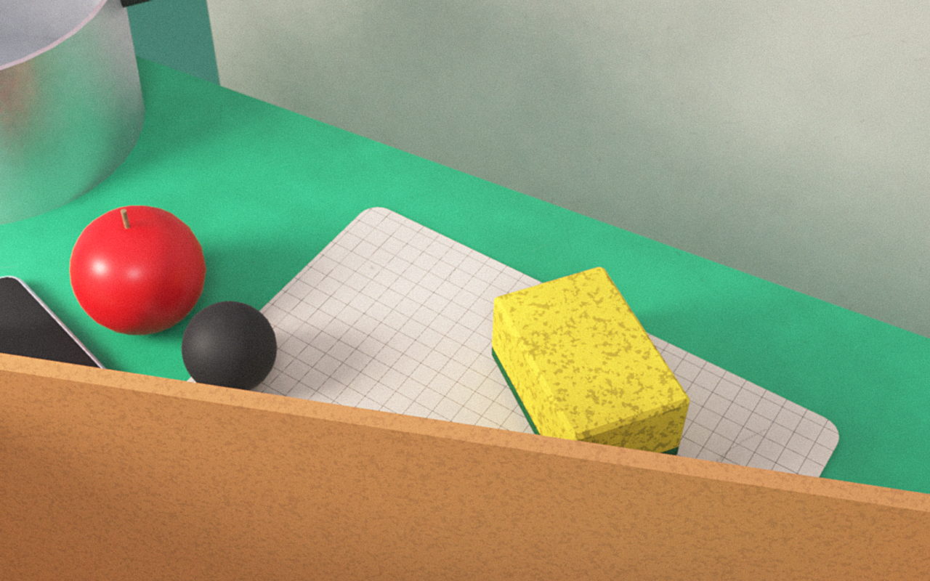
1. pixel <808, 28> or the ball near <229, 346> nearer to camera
the ball near <229, 346>
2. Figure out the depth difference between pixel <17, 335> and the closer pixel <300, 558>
about 16.8 centimeters
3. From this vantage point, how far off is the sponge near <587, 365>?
about 54.4 centimeters
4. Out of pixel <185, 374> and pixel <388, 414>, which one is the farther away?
pixel <185, 374>
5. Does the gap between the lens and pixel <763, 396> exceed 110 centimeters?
nope
